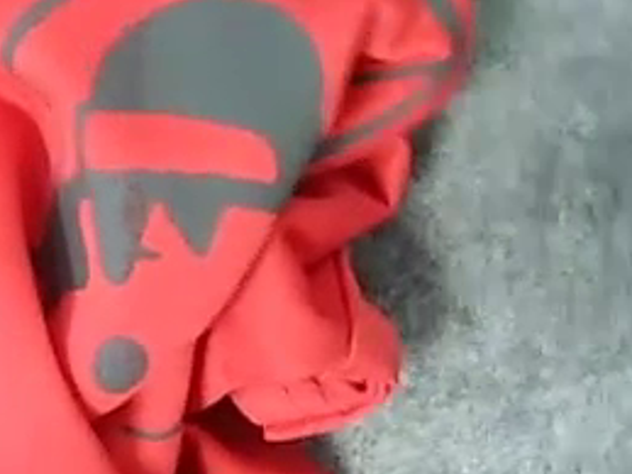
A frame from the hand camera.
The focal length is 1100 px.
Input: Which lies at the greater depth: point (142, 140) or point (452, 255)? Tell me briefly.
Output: From the camera's viewpoint, the farther of point (142, 140) and point (452, 255) is point (452, 255).
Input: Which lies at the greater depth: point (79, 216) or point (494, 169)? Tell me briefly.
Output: From the camera's viewpoint, the farther of point (79, 216) and point (494, 169) is point (494, 169).
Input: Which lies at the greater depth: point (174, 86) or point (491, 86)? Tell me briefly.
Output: From the camera's viewpoint, the farther of point (174, 86) and point (491, 86) is point (491, 86).
